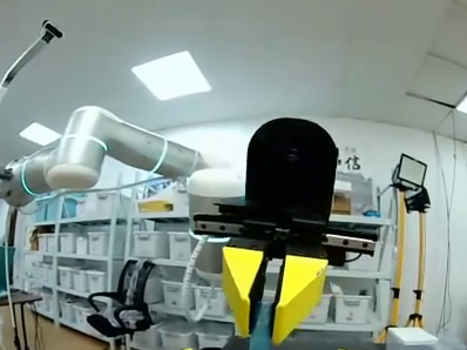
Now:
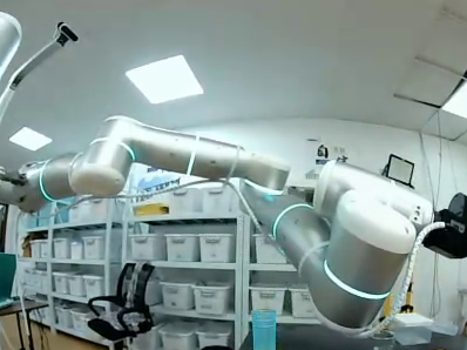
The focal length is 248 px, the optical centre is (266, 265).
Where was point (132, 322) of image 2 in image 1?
[129, 319]
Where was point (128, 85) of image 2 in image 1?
[135, 81]
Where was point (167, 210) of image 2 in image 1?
[171, 208]
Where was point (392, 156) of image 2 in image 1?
[404, 156]
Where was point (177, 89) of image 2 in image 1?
[184, 86]
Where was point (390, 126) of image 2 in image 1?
[403, 126]
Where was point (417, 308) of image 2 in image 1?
[426, 317]
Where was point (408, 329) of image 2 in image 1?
[408, 347]
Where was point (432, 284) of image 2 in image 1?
[443, 292]
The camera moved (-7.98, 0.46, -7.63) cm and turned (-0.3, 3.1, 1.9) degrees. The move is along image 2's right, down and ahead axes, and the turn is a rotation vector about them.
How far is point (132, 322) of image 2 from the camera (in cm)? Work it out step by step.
Same point in image 1: (129, 319)
Lens distortion: too large to triangulate
Depth by eye ~ 169.7 cm
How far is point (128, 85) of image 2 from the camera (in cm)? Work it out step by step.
Same point in image 1: (135, 81)
Lens distortion: too large to triangulate
Depth by eye ~ 166.3 cm
